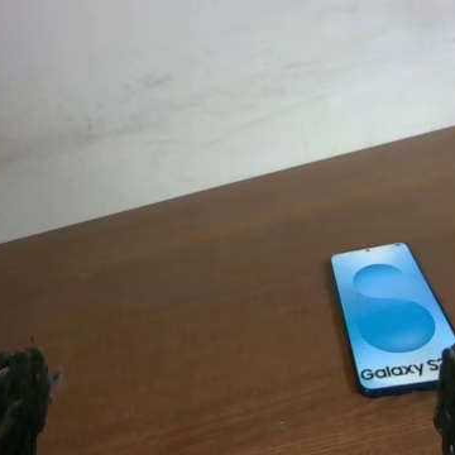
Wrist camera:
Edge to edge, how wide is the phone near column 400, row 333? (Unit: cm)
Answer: 7.5 cm.
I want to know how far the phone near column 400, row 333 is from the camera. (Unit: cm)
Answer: 30.4 cm.
